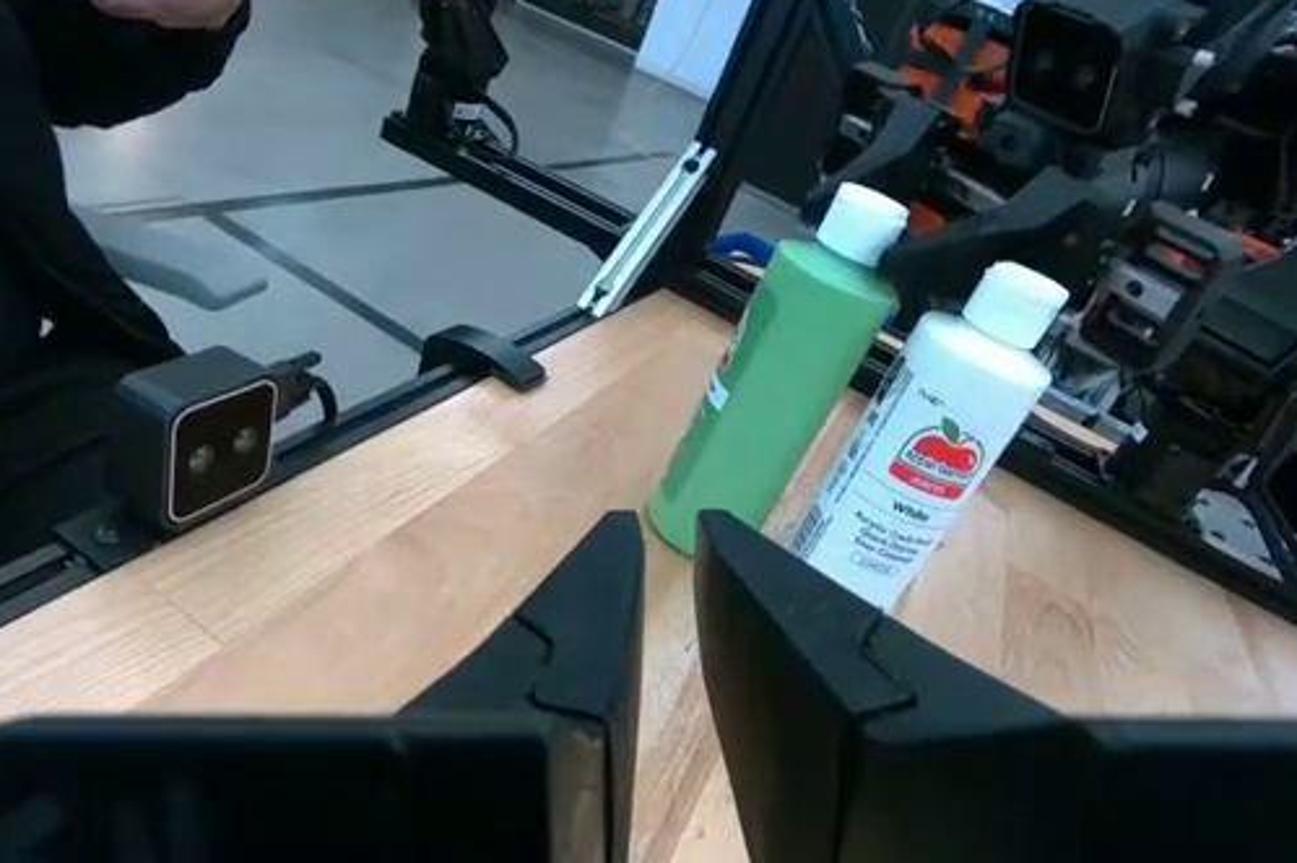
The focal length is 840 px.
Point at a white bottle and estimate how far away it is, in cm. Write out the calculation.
Position in the image: (968, 380)
Endpoints: (879, 387), (993, 464)
Size in pixels = √((993 - 879)² + (464 - 387)²) = 138 px
Actual size ≈ 4.6 cm
Distance from the camera = focal length · actual size / size in pixels = 840 · 4.6 / 138 = 28.0 cm
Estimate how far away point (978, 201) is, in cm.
33.9
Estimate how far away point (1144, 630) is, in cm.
44.5
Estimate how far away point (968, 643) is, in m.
0.380
